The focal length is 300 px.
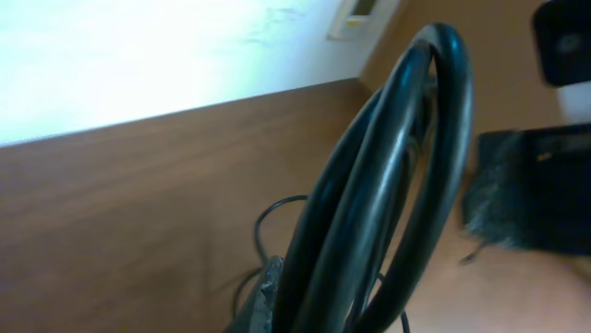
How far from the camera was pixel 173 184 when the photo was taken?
439 mm

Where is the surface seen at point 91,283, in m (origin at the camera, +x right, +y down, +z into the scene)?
(-0.221, 0.126, 0.321)

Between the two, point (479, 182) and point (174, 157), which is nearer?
point (479, 182)

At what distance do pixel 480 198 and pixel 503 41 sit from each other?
704mm

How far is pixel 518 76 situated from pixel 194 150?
0.69 meters

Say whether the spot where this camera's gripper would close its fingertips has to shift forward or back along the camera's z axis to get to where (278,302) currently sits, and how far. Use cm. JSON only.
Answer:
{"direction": "back", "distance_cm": 3.1}

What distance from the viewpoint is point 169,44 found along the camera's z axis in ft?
1.45

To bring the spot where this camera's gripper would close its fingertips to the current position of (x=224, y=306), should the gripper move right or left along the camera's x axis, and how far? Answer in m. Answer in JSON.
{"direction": "left", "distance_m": 0.083}

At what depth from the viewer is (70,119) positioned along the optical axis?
1.391 ft

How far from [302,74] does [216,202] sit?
40.6 centimetres

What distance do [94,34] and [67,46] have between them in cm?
3.3

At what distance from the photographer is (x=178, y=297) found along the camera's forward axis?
1.119 feet

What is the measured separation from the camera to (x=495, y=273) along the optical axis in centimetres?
54.4

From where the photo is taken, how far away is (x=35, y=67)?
0.35m

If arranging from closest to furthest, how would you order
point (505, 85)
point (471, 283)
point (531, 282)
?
point (471, 283), point (531, 282), point (505, 85)

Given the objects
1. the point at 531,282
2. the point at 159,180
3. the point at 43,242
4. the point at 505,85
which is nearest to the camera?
the point at 43,242

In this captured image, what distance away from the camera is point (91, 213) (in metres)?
0.37

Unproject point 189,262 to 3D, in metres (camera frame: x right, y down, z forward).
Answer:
(-0.132, 0.118, 0.372)

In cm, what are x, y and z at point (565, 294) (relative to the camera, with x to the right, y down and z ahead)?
(51.7, 24.4, 57.0)

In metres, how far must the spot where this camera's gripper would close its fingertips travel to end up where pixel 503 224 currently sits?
0.10

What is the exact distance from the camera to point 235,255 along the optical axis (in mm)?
399

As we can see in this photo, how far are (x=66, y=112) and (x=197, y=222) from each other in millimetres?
238

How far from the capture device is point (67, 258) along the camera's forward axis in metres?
0.33

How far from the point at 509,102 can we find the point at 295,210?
55.8 centimetres

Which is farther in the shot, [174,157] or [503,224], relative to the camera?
[174,157]

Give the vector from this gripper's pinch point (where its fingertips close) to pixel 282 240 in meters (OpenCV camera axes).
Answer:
(-0.020, 0.074, 0.343)

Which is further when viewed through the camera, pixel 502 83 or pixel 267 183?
pixel 502 83
